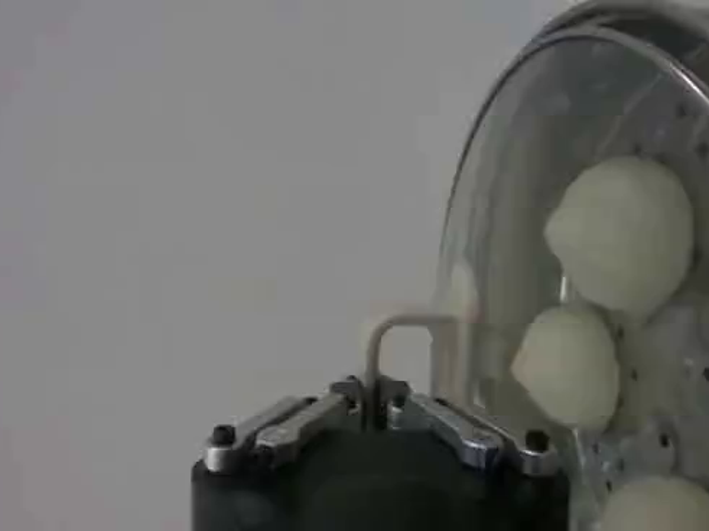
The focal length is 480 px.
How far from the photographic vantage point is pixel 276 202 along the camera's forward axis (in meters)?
0.525

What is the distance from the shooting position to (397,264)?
1.761 feet

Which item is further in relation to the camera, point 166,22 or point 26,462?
point 26,462

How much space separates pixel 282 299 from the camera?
0.537m

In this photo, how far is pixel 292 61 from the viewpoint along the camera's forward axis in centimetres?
50.8

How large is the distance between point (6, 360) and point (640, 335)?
2.035ft

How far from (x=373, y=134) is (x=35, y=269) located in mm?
406

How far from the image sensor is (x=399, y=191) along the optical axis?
52.8cm

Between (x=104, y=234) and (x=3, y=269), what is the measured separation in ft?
0.403

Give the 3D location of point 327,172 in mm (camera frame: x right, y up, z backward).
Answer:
(-30, 102, -523)

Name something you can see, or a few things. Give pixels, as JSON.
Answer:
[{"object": "baozi", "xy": [623, 231]}]

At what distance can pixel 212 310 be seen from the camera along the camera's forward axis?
53.6 centimetres

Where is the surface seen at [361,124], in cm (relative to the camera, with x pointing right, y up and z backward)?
(0.8, 15.3, -51.9)

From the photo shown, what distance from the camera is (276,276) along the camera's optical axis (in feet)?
1.752

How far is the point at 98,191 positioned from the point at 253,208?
6.71 inches

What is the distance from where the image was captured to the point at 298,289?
536 mm
